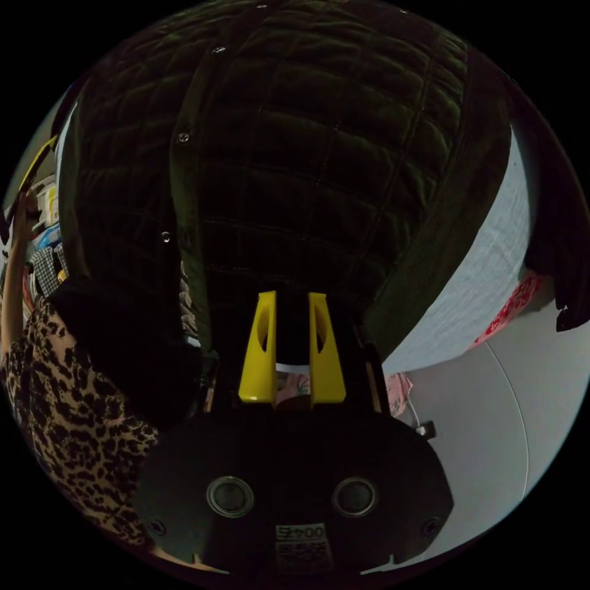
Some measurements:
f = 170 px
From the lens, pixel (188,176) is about 4 inches away.
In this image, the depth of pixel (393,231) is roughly 6 inches.
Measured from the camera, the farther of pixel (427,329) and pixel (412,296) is pixel (427,329).
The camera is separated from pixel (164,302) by 8 inches.
